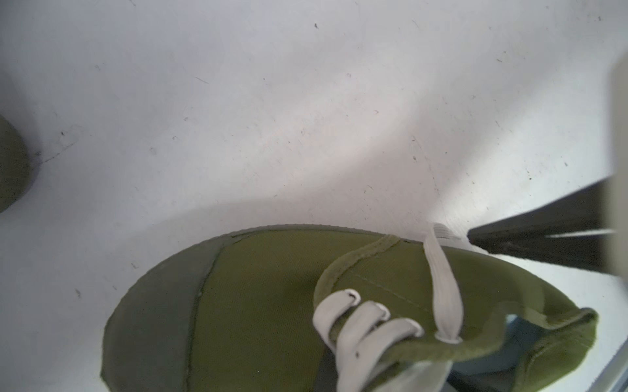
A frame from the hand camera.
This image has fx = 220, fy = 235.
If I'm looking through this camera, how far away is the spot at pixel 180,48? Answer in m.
It's about 0.146 m away.

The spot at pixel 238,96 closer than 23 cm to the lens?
yes

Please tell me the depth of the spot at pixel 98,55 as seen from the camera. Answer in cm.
It's about 13.8 cm away.

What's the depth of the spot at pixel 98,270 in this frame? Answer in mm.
Roughly 135 mm from the viewpoint.

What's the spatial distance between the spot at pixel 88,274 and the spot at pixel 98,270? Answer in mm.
Somewhere around 6 mm.

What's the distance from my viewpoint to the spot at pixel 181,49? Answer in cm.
14.6 cm from the camera.

